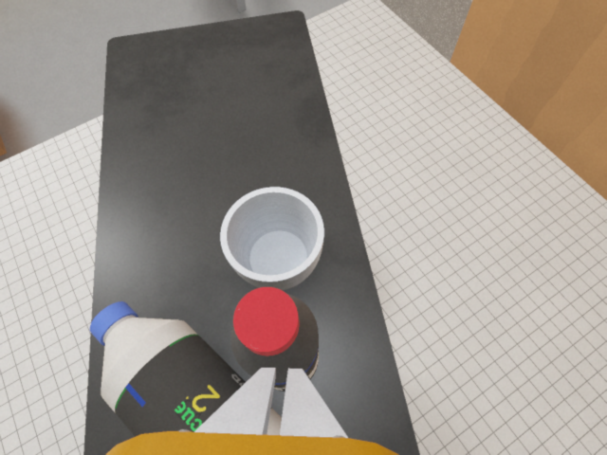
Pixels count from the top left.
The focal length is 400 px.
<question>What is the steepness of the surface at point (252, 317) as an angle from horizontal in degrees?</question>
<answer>about 0 deg</answer>
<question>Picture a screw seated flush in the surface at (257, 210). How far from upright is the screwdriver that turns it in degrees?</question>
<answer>about 83 deg</answer>
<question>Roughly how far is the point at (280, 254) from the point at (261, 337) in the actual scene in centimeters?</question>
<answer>about 16 centimetres</answer>
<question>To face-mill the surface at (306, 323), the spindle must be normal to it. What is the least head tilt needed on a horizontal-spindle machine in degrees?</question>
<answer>about 23 deg</answer>
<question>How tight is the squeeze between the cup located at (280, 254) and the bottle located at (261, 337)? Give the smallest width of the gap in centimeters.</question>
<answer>about 2 centimetres</answer>
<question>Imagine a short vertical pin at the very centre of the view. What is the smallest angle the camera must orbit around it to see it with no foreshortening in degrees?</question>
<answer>about 65 deg</answer>
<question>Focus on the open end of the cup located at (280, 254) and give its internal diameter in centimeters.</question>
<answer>about 7 centimetres</answer>
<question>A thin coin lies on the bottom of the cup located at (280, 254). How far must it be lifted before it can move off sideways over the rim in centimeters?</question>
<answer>about 5 centimetres</answer>
